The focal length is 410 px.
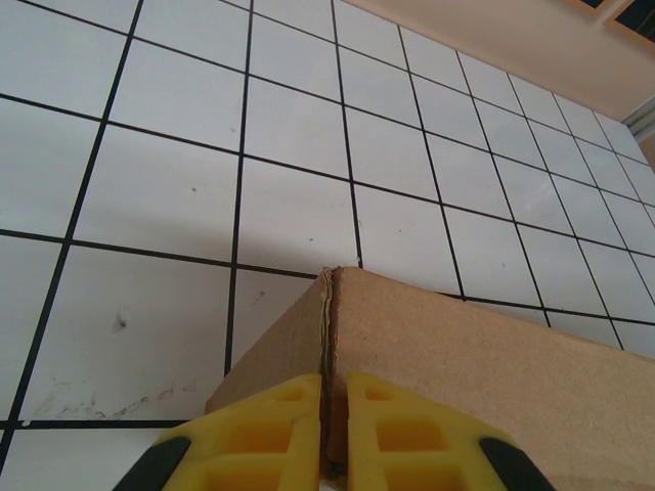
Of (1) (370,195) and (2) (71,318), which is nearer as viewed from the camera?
(2) (71,318)

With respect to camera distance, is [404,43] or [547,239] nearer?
[547,239]

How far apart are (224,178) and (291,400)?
0.822 ft

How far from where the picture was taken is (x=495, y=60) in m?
0.628

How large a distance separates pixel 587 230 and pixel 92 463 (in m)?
0.544

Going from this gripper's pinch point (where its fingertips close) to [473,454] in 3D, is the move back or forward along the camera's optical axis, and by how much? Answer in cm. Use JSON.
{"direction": "back", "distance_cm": 3.4}

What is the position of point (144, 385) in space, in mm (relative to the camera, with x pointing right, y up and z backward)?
(-98, -75, -219)

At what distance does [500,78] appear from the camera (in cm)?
60.2

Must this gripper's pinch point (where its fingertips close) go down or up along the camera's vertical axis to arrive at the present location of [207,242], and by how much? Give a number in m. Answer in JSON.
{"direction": "up", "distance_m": 0.038}

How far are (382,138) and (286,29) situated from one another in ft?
0.530

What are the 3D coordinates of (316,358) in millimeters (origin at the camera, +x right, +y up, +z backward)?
(-2, -27, -97)

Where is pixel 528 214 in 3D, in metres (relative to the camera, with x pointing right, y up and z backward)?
(0.230, 0.038, -0.457)

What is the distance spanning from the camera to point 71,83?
0.954 ft

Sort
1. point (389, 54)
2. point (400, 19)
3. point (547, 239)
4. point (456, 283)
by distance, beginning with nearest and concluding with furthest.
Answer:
point (456, 283) < point (547, 239) < point (389, 54) < point (400, 19)

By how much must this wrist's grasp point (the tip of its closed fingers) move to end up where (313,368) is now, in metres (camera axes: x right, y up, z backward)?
(-0.004, 0.005, -0.003)

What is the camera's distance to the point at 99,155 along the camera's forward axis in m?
0.273

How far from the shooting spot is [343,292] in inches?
4.16

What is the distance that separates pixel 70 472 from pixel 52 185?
0.164 meters

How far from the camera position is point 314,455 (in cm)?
6.0

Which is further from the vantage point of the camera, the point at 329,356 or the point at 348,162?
the point at 348,162

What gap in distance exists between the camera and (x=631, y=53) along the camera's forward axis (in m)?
0.651

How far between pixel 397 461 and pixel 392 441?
0.046 feet

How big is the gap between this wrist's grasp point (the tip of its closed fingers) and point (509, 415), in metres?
0.053

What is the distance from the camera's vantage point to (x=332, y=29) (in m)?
0.471

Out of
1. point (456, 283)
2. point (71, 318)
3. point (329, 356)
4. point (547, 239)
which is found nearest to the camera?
point (329, 356)

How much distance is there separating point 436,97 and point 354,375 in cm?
47.7

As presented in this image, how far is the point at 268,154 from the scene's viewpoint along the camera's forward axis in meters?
0.337
